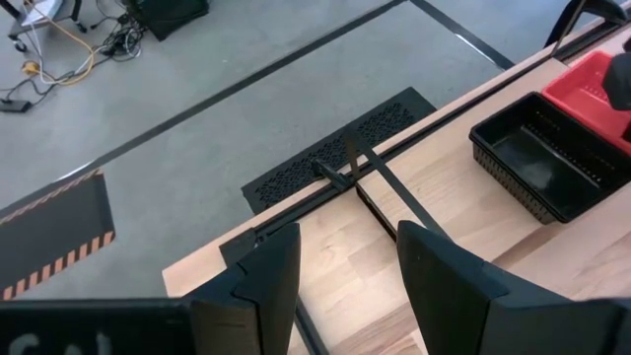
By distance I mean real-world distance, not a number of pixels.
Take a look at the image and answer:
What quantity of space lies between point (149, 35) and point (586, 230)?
2821mm

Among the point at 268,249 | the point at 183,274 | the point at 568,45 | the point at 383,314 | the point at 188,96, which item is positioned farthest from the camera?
the point at 188,96

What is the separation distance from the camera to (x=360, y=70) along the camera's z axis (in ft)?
6.041

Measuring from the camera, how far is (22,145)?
2057mm

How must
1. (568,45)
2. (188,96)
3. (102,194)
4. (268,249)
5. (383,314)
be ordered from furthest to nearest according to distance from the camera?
1. (188,96)
2. (102,194)
3. (568,45)
4. (383,314)
5. (268,249)

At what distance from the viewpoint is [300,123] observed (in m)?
1.731

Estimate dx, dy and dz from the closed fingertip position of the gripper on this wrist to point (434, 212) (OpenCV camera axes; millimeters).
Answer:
(155, 27, 344)

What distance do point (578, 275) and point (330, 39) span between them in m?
1.914

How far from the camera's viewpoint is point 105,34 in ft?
8.251

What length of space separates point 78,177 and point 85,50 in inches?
48.67

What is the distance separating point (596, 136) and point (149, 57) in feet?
8.430

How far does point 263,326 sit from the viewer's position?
0.207 feet

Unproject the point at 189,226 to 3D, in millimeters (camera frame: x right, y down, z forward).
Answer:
(-623, 223, 1543)

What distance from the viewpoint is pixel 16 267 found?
1604 millimetres

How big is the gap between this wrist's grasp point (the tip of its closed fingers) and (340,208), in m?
0.414

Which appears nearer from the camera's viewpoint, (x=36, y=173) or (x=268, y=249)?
(x=268, y=249)

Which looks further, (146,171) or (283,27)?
(283,27)

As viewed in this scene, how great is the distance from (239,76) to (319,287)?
180.6 centimetres

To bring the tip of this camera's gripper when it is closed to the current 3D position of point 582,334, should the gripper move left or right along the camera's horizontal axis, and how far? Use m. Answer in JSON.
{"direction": "right", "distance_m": 0.023}

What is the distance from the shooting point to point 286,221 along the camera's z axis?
20.36 inches

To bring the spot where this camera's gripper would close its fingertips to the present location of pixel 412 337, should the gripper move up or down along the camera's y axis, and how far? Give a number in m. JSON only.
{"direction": "down", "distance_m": 0.187}

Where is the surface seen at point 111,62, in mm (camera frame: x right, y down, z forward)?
(-1517, -865, 2321)

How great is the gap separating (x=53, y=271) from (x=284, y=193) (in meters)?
1.449

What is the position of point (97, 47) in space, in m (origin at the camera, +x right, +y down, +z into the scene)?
(-1.708, -1.022, 2.436)

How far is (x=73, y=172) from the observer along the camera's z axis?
186.4cm

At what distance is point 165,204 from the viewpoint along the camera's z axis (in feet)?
5.352

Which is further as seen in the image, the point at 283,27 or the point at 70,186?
the point at 283,27
